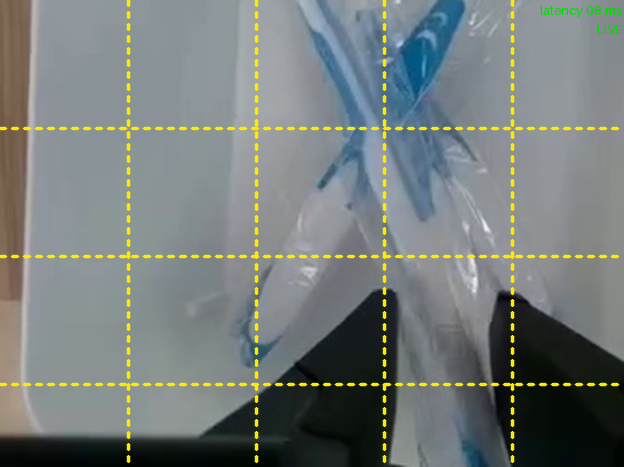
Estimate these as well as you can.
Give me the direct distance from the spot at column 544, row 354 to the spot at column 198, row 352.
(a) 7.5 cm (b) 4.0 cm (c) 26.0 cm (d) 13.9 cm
d
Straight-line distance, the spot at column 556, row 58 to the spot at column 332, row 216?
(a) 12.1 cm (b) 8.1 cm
b
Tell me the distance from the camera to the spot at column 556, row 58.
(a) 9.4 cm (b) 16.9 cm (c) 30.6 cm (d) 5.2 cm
b
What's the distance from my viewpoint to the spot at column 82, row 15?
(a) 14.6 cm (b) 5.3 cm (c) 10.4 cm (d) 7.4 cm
a
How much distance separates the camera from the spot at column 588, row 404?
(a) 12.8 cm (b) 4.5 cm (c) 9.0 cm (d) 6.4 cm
d
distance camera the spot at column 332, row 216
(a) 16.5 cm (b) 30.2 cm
a
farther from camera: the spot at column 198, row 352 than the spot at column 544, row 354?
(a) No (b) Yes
b
